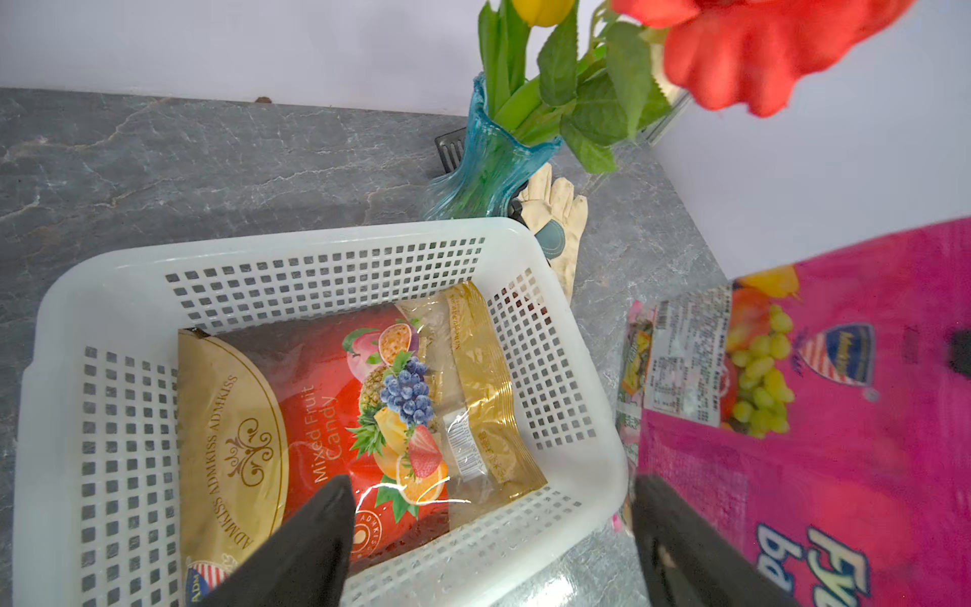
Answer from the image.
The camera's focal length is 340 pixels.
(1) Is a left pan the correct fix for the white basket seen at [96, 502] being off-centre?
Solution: Yes
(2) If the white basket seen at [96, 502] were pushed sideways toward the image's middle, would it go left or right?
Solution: Right
